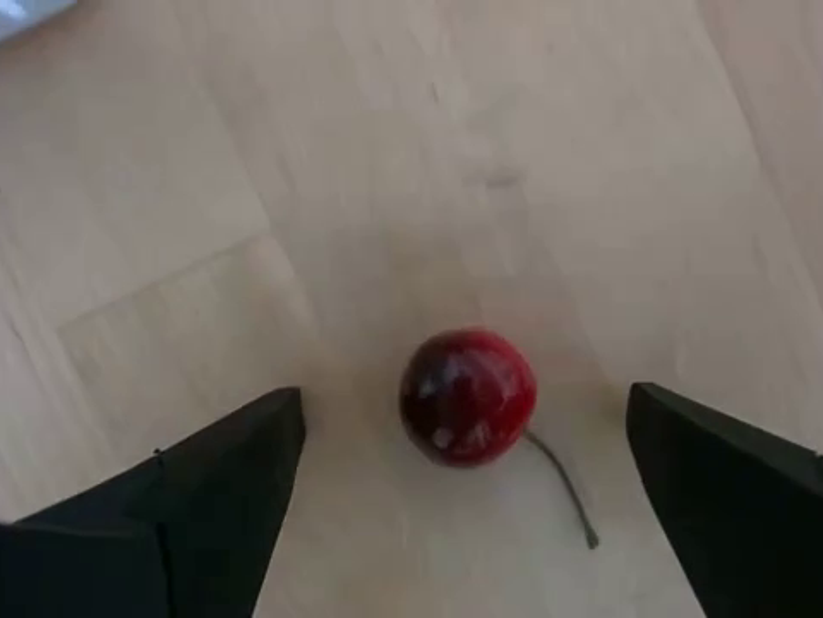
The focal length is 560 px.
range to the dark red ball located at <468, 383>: 9.1 cm
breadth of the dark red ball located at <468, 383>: 2.2 cm
